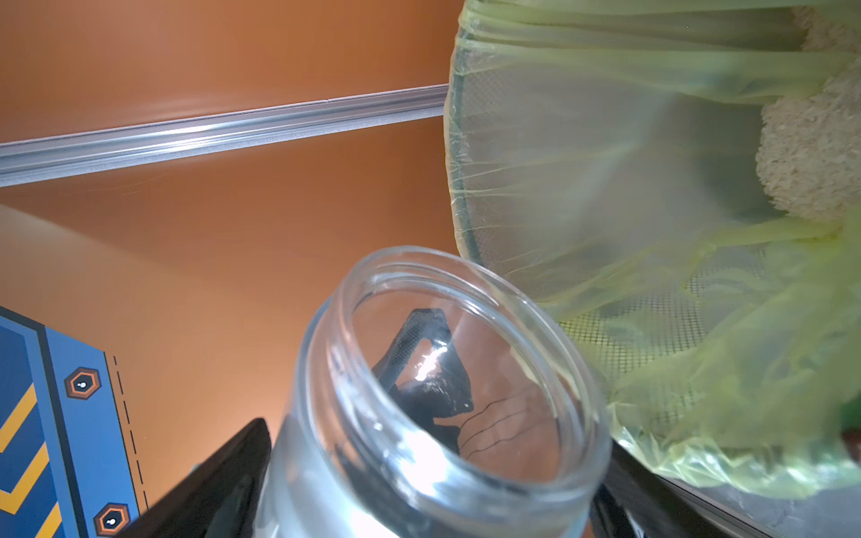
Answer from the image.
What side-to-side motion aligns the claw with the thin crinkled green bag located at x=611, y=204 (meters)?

right by 0.152

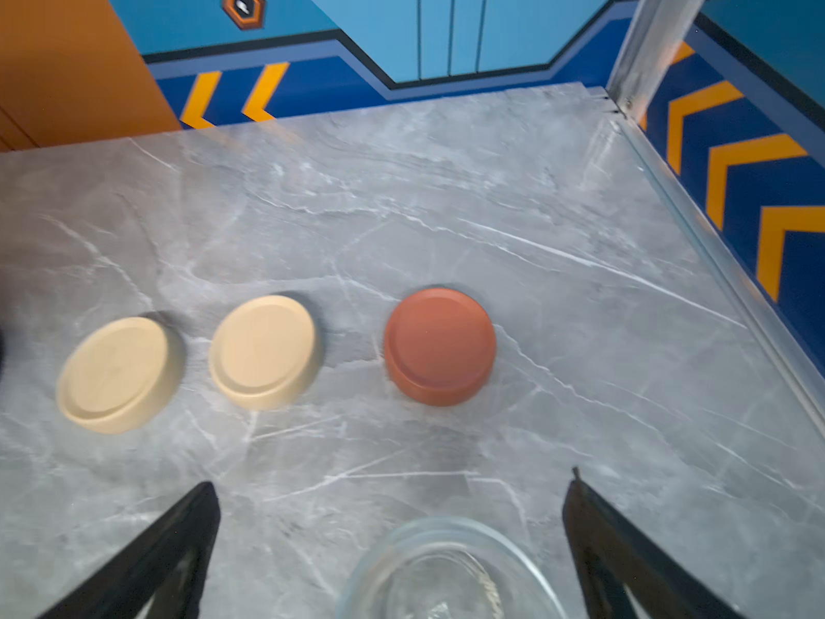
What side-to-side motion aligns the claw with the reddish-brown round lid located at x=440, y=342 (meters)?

right by 0.035

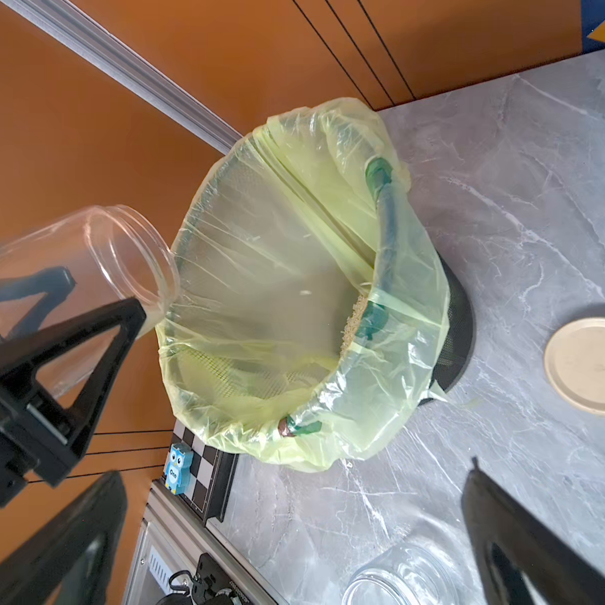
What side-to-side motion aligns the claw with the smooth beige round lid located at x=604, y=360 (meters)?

right by 0.276

